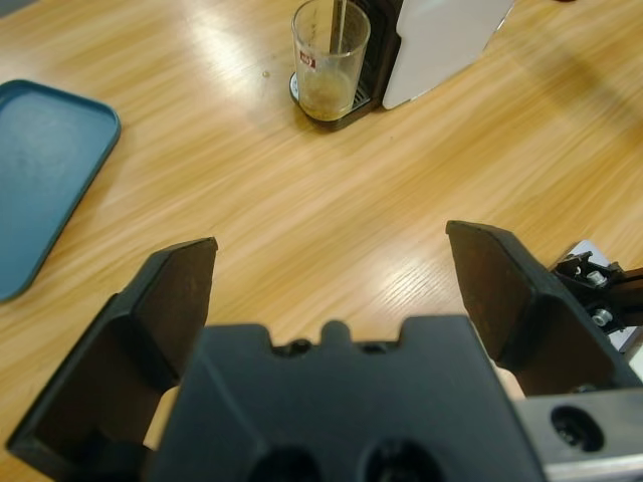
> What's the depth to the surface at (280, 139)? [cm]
36.1 cm
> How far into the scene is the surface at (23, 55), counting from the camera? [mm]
355 mm
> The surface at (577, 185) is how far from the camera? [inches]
15.1 in
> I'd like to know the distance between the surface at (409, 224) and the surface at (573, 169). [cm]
24.5 cm
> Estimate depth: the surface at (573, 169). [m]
0.389 m
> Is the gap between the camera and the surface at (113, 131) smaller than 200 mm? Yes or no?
No
